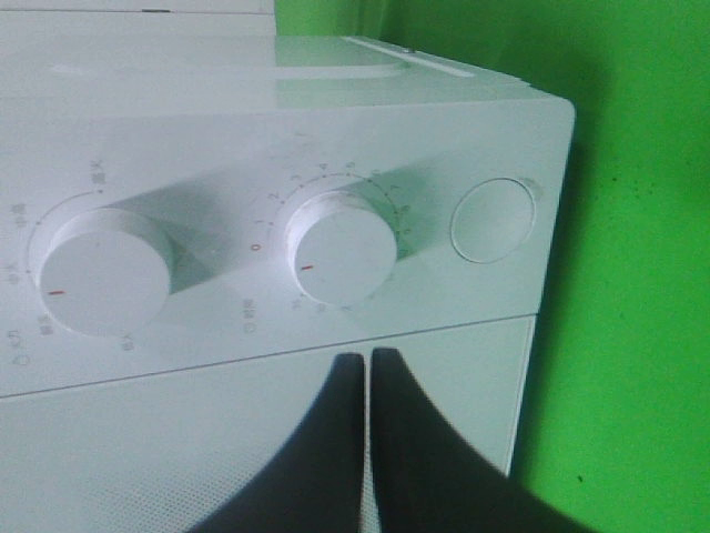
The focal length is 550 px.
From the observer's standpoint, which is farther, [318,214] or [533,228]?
[533,228]

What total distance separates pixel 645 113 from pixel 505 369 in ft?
0.379

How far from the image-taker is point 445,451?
0.263ft

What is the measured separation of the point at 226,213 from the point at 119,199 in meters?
0.032

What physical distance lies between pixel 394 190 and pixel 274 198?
0.135ft

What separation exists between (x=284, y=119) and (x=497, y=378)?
146mm

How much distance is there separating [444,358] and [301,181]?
99 mm

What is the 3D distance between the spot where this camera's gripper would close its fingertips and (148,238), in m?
0.085

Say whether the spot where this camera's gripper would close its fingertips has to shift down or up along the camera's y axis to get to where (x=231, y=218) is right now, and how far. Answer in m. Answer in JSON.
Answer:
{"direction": "up", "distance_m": 0.041}

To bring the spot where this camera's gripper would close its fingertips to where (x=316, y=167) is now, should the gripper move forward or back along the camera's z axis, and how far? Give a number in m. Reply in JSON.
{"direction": "forward", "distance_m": 0.062}

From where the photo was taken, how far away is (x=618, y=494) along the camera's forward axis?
208 millimetres

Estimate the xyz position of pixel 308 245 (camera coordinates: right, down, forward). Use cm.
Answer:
(-1.5, 0.0, 17.7)

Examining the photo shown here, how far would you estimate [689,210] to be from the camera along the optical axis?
17.3 centimetres

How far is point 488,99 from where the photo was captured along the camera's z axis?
193mm

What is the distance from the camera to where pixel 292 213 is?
18.6cm

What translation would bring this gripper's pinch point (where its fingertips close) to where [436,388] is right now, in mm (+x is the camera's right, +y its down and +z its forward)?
(34, 29, 117)

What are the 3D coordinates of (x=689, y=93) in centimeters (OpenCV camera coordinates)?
(10.3, -4.7, 17.2)

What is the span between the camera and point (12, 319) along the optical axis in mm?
182

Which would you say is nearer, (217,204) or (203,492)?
(217,204)

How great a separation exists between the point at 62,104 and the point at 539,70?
189 millimetres

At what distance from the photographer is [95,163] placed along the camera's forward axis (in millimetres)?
167

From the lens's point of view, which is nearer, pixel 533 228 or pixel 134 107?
pixel 134 107

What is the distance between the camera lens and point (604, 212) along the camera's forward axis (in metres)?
0.211

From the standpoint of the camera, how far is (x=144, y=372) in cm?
20.3

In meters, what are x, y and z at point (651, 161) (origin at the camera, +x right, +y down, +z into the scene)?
(0.099, -0.028, 0.188)
